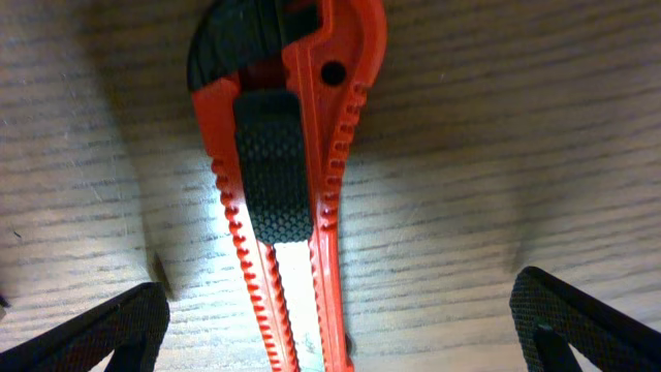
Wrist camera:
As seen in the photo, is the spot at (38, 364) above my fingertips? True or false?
False
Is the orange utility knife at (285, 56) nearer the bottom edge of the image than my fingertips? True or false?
False
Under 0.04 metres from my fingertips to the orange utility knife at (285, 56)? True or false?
False
